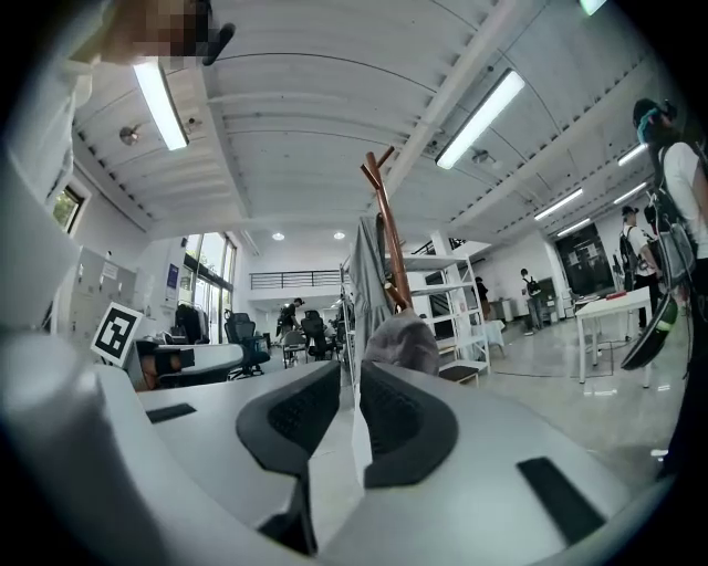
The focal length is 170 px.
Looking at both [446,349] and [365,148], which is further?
[446,349]

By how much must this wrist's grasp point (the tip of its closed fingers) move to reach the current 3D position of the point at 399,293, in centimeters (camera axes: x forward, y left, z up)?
(32.5, -12.7, 1.9)

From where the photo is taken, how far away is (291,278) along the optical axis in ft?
14.76

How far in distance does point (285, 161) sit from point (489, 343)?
399.7cm

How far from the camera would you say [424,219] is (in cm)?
320.8

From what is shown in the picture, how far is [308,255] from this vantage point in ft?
15.04

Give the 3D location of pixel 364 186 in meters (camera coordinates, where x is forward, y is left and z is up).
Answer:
(2.227, -0.143, 1.367)

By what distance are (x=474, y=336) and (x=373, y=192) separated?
2.84 metres

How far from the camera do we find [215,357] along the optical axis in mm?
144

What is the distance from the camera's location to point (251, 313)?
15.259ft

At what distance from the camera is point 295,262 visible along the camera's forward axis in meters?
4.54

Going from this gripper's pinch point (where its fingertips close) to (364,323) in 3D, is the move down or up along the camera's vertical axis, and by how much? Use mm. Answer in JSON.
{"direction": "down", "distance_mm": 74}

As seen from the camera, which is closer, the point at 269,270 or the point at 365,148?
the point at 365,148

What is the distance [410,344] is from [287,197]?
2583 millimetres

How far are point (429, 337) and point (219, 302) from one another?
6126 millimetres

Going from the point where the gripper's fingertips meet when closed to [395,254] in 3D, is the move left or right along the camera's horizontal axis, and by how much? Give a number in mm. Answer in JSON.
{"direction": "right", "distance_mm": 121}

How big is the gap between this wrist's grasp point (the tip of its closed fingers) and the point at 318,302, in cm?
462.5

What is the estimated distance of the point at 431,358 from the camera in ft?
1.03

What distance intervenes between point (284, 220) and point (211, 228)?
1.22m

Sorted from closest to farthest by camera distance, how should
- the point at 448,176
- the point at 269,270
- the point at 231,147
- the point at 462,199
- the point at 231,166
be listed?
the point at 231,147 < the point at 231,166 < the point at 448,176 < the point at 462,199 < the point at 269,270

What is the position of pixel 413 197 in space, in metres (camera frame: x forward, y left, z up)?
(2.531, -0.974, 1.389)

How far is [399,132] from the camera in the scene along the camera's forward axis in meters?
1.42

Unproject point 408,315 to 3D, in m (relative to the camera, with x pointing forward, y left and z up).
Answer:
(0.352, -0.118, -0.077)

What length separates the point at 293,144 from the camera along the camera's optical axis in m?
1.44

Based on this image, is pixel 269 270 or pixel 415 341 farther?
pixel 269 270

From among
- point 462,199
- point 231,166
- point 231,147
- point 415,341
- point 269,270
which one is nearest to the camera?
point 415,341

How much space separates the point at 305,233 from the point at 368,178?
3.96m
